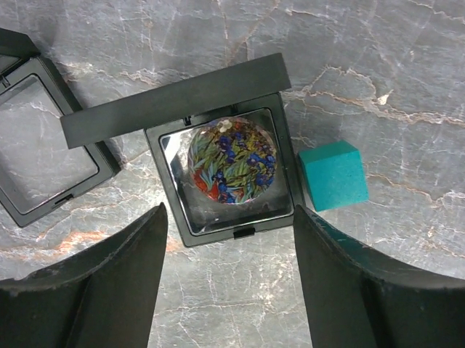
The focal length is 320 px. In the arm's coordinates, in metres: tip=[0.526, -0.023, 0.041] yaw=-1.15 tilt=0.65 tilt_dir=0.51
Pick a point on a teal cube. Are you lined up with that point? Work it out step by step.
Teal cube: at (333, 174)
Spot straight below the gripper: (231, 207)
Gap right in the image ~ 0.047 m
Gap up in the image ~ 0.020 m
Image right, in the arm's axes = (cos(yaw), sin(yaw)) = (cos(-1.15), sin(-1.15)) = (0.408, -0.913)
Image up, in the arm's axes = (-sin(yaw), cos(yaw)) = (0.913, 0.408)
Move = gap right * image right + gap up * image up = 0.047 * (0.408, -0.913) + 0.020 * (0.913, 0.408) = (0.037, -0.035) m
New position = tip + move = (0.526, -0.023) + (0.037, -0.035) = (0.563, -0.058) m
Distance to move = sqrt(0.037**2 + (-0.035)**2) = 0.051 m
Lined up (within 0.02 m)? 0.051 >= 0.02, so no
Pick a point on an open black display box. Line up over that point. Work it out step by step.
Open black display box: at (270, 217)
Spot straight below the gripper: (231, 207)
Gap right in the image ~ 0.020 m
Gap up in the image ~ -0.009 m
Image right, in the arm's axes = (cos(yaw), sin(yaw)) = (cos(-1.15), sin(-1.15)) = (0.408, -0.913)
Image up, in the arm's axes = (-sin(yaw), cos(yaw)) = (0.913, 0.408)
Move = gap right * image right + gap up * image up = 0.020 * (0.408, -0.913) + (-0.009) * (0.913, 0.408) = (0.000, -0.022) m
New position = tip + move = (0.526, -0.023) + (0.000, -0.022) = (0.526, -0.045) m
Distance to move = sqrt(0.000**2 + (-0.022)**2) = 0.022 m
Already lined up (within 0.02 m)? 0.022 >= 0.02, so no
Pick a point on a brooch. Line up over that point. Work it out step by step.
Brooch: at (232, 161)
Spot straight below the gripper: (231, 207)
Gap right in the image ~ 0.001 m
Gap up in the image ~ 0.024 m
Image right, in the arm's axes = (cos(yaw), sin(yaw)) = (cos(-1.15), sin(-1.15)) = (0.408, -0.913)
Image up, in the arm's axes = (-sin(yaw), cos(yaw)) = (0.913, 0.408)
Move = gap right * image right + gap up * image up = 0.001 * (0.408, -0.913) + 0.024 * (0.913, 0.408) = (0.022, 0.009) m
New position = tip + move = (0.526, -0.023) + (0.022, 0.009) = (0.548, -0.014) m
Distance to move = sqrt(0.022**2 + 0.009**2) = 0.024 m
Already lined up (within 0.02 m)? 0.024 >= 0.02, so no
